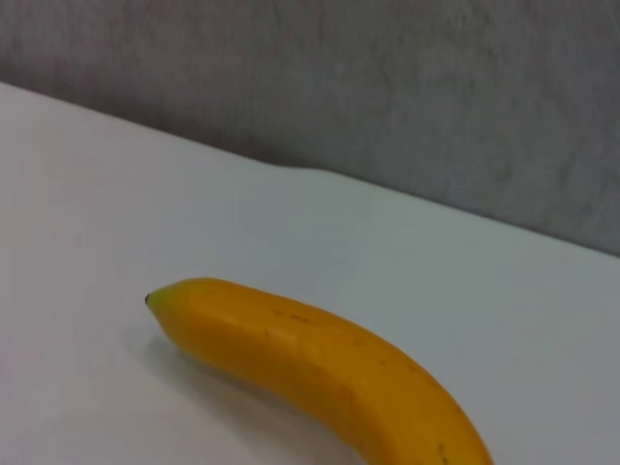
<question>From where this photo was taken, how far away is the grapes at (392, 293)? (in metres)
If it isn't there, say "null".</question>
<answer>null</answer>
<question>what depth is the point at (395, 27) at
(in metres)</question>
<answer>0.467 meters</answer>
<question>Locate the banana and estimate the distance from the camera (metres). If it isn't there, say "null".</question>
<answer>(320, 368), 0.246 meters</answer>
